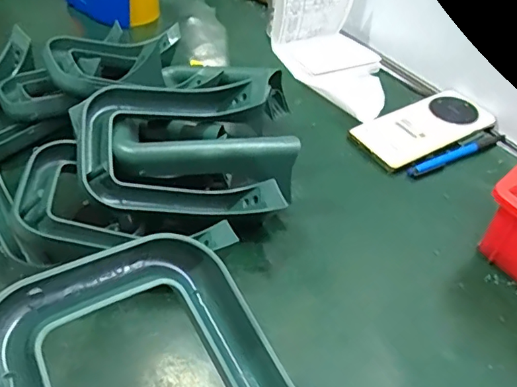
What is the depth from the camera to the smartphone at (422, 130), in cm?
56.5
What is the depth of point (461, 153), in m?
0.54
